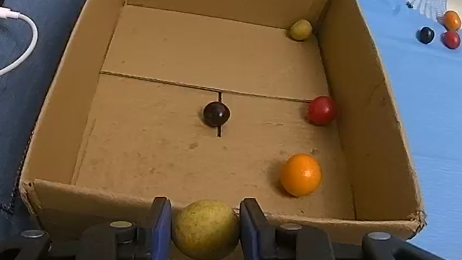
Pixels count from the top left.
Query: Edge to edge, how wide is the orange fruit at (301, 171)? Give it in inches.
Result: 1.5 inches
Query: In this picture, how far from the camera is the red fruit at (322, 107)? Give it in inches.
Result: 16.6 inches
